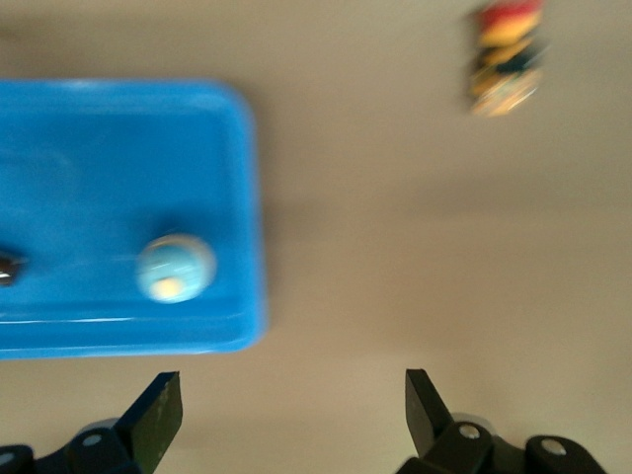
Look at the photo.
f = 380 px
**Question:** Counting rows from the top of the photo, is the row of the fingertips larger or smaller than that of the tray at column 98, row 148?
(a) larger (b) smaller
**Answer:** a

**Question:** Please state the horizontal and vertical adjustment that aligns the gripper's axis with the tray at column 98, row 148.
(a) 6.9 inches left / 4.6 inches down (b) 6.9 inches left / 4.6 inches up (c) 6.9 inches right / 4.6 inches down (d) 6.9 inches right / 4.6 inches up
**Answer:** b

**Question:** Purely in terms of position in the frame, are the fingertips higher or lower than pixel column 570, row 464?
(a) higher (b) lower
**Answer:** a

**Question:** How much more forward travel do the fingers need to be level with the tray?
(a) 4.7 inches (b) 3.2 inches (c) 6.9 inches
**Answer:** c

